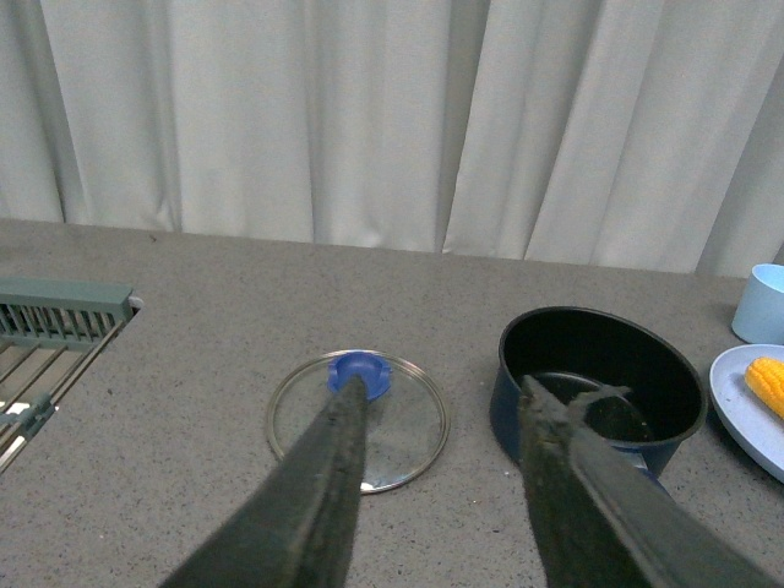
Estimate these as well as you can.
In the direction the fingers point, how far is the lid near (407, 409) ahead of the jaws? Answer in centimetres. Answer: 27.9 cm
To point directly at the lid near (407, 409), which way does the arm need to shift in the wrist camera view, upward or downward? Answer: Down
